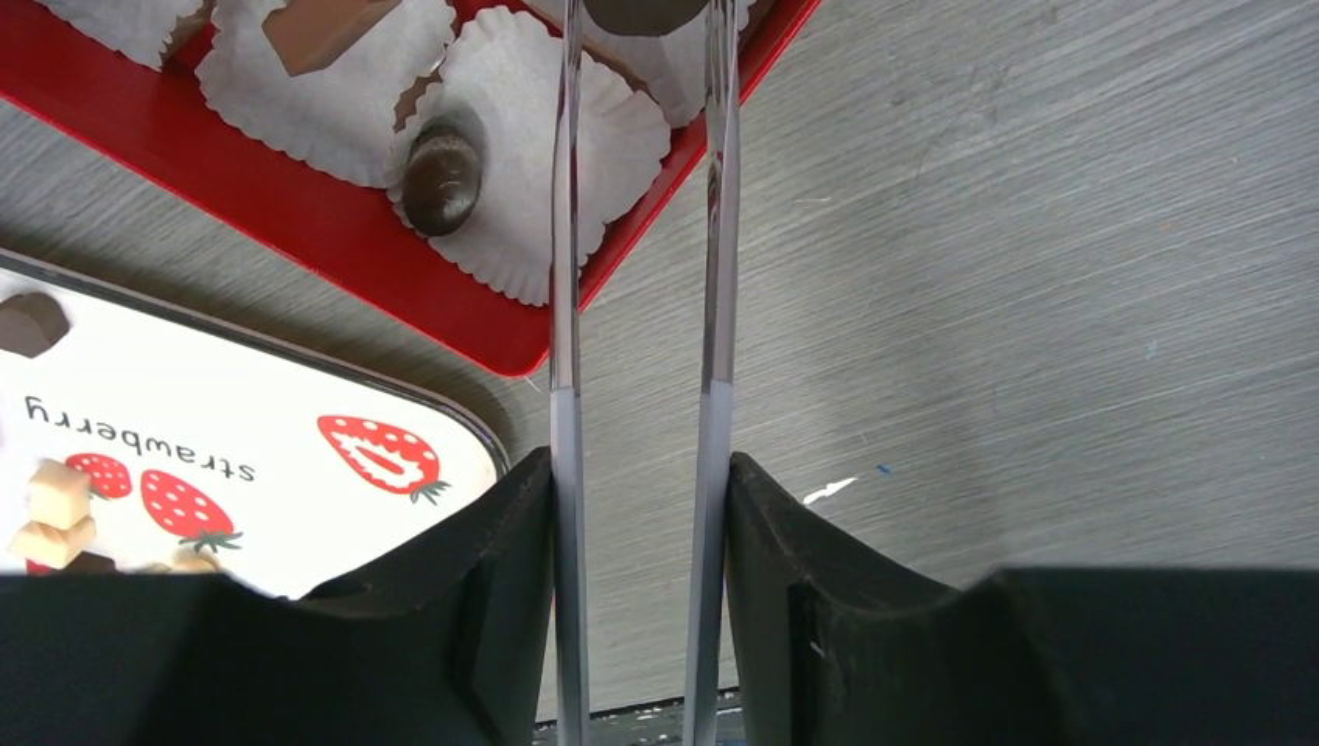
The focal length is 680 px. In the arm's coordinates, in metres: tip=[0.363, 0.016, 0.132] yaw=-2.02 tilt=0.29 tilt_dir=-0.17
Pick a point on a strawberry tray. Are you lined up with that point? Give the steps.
Strawberry tray: at (290, 473)
Going straight down, the gripper lands at: (669, 246)
Offset right in the image: about -0.190 m
Offset up in the image: about -0.127 m
Image right, in the arm's axes = (cos(yaw), sin(yaw)) = (cos(-2.02), sin(-2.02)) = (-0.434, -0.901)
Image up, in the arm's axes = (-sin(yaw), cos(yaw)) = (0.901, -0.434)
Move = offset right * image right + offset up * image up = -0.190 * (-0.434, -0.901) + (-0.127) * (0.901, -0.434) = (-0.032, 0.226) m
Goal = tip + move = (0.363, 0.016) + (-0.032, 0.226) = (0.331, 0.242) m
Distance to move = sqrt((-0.032)^2 + 0.226^2) = 0.228 m
Lined up (within 0.02 m)? 0.228 >= 0.02, so no
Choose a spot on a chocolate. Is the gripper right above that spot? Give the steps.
Chocolate: at (34, 322)
Going straight down, the gripper lands at: (669, 246)
Offset right in the image: about -0.255 m
Offset up in the image: about -0.032 m
Image right, in the arm's axes = (cos(yaw), sin(yaw)) = (cos(-2.02), sin(-2.02)) = (-0.434, -0.901)
Image up, in the arm's axes = (-sin(yaw), cos(yaw)) = (0.901, -0.434)
Move = offset right * image right + offset up * image up = -0.255 * (-0.434, -0.901) + (-0.032) * (0.901, -0.434) = (0.082, 0.244) m
Goal = tip + move = (0.363, 0.016) + (0.082, 0.244) = (0.445, 0.260) m
Distance to move = sqrt(0.082^2 + 0.244^2) = 0.257 m
Lined up (within 0.02 m)? 0.257 >= 0.02, so no
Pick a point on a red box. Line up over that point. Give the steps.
Red box: at (129, 109)
Going straight down, the gripper lands at: (669, 246)
Offset right in the image: about -0.152 m
Offset up in the image: about 0.057 m
Image right, in the arm's axes = (cos(yaw), sin(yaw)) = (cos(-2.02), sin(-2.02)) = (-0.434, -0.901)
Image up, in the arm's axes = (-sin(yaw), cos(yaw)) = (0.901, -0.434)
Move = offset right * image right + offset up * image up = -0.152 * (-0.434, -0.901) + 0.057 * (0.901, -0.434) = (0.117, 0.112) m
Goal = tip + move = (0.363, 0.016) + (0.117, 0.112) = (0.480, 0.128) m
Distance to move = sqrt(0.117^2 + 0.112^2) = 0.162 m
Lined up already (within 0.02 m)? 0.162 >= 0.02, so no
